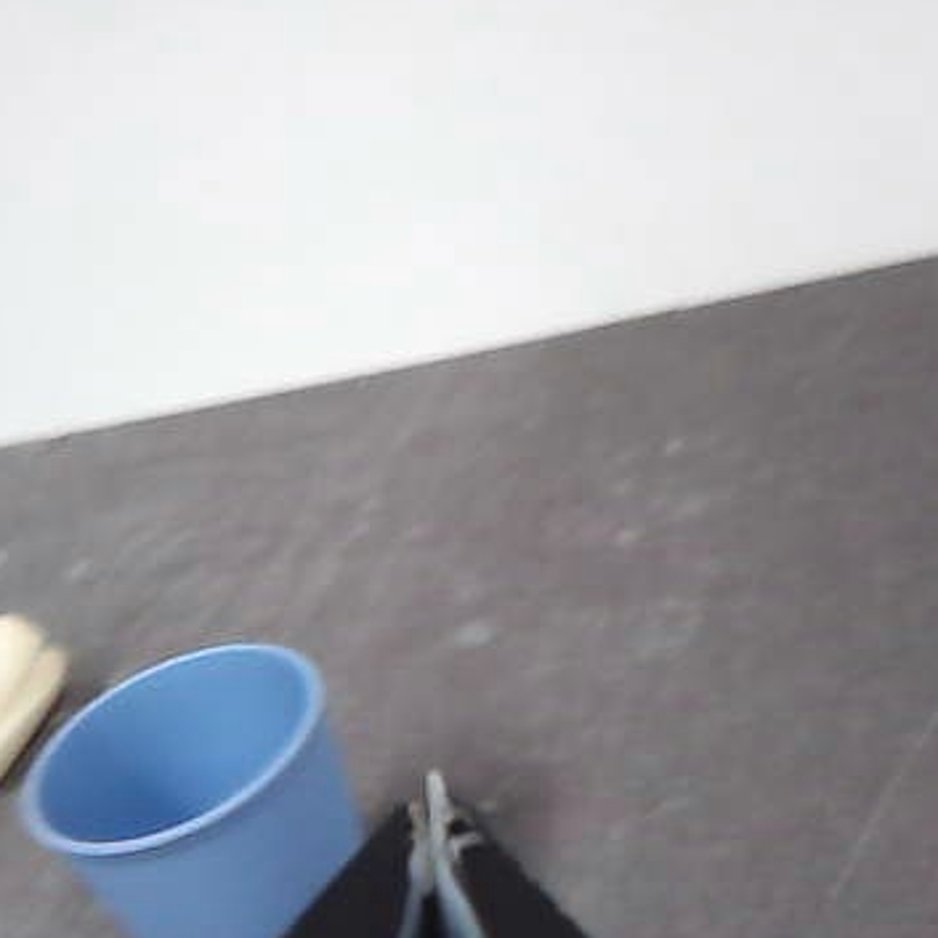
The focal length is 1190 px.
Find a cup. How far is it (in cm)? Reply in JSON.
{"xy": [189, 793], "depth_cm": 37.1}
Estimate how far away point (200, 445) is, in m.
0.80
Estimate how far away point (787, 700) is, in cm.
42.2
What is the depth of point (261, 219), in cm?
77.1
